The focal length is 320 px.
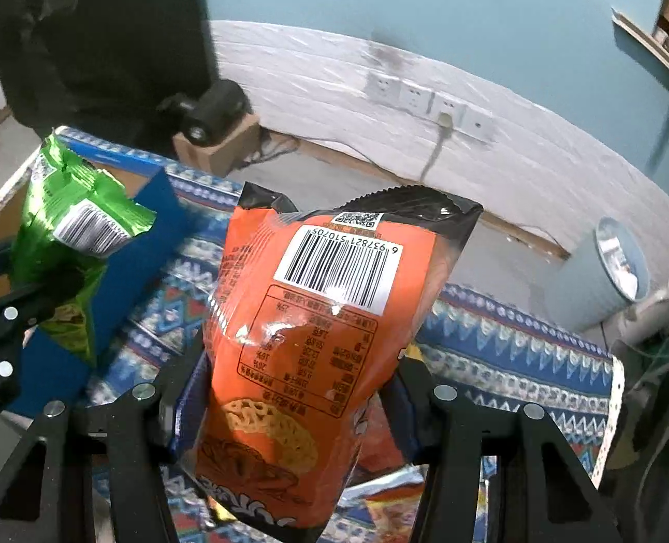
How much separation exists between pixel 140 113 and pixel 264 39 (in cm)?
40.0

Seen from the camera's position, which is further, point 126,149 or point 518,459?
point 126,149

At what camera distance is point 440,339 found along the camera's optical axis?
337 mm

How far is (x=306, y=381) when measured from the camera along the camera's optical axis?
0.083 meters

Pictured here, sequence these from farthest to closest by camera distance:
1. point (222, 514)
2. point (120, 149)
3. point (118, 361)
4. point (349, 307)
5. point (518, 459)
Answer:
point (120, 149)
point (118, 361)
point (222, 514)
point (349, 307)
point (518, 459)

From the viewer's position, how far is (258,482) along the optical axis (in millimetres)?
85

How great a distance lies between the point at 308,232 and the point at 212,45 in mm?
998

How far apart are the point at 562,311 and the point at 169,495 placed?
3.053 feet

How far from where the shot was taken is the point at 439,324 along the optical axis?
0.341 meters

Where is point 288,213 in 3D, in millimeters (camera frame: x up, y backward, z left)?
(21, -113, 17)

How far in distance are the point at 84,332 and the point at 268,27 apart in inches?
33.82

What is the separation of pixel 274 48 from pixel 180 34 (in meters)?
0.272

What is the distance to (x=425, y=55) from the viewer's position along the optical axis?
0.587 m

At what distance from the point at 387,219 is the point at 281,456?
0.257ft

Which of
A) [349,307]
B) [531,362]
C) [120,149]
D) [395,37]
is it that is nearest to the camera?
[349,307]

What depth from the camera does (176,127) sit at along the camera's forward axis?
816 millimetres

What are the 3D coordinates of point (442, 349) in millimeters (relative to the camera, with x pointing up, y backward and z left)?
(-87, -333, -121)

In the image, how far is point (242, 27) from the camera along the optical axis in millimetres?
674

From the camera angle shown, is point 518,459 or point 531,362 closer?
point 518,459

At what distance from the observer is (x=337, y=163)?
0.964 meters

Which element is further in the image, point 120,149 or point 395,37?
point 395,37

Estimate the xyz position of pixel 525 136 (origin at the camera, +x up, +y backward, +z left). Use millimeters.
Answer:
(316, -633, -482)

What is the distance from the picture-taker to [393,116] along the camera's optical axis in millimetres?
765
